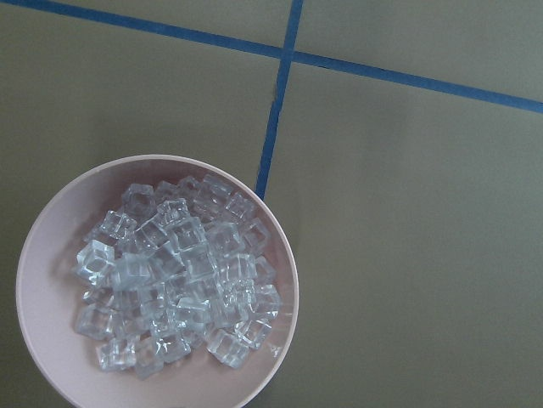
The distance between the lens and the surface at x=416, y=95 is 37 cm.
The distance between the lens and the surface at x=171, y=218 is 32 cm.
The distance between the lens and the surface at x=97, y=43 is 36 cm.
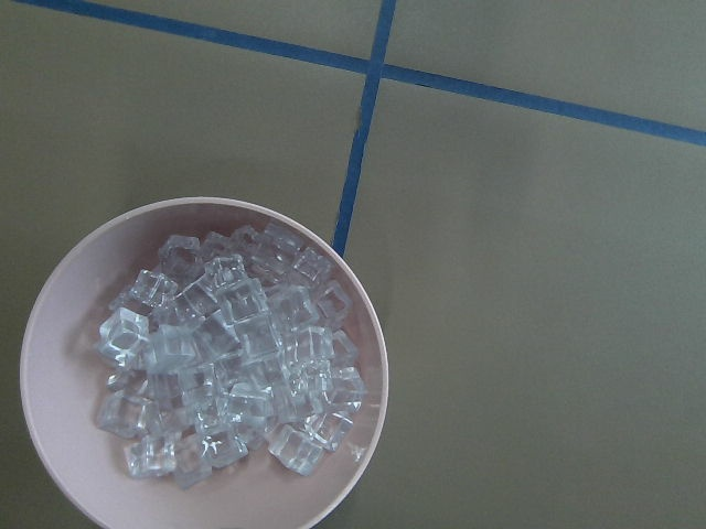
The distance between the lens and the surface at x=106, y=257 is 30 cm.
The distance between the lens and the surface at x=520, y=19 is 37 cm.
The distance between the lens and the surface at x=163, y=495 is 32 cm.
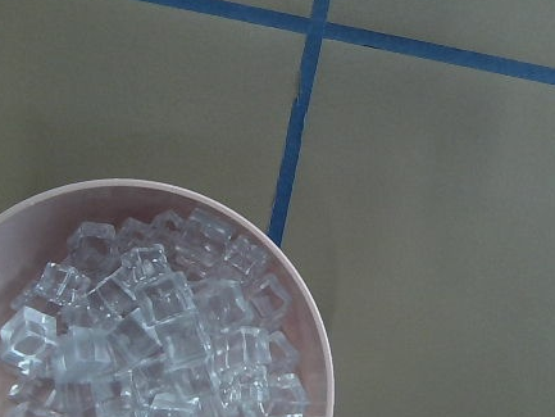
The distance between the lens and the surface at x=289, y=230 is 37 cm.
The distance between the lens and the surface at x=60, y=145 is 38 cm.
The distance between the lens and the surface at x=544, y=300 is 37 cm.
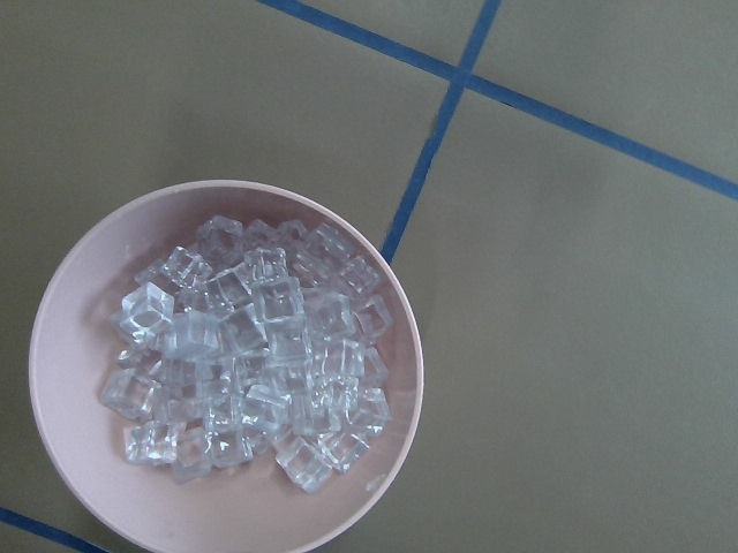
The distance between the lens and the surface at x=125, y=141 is 36 cm.
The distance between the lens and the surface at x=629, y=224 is 36 cm.
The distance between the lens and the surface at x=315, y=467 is 32 cm.
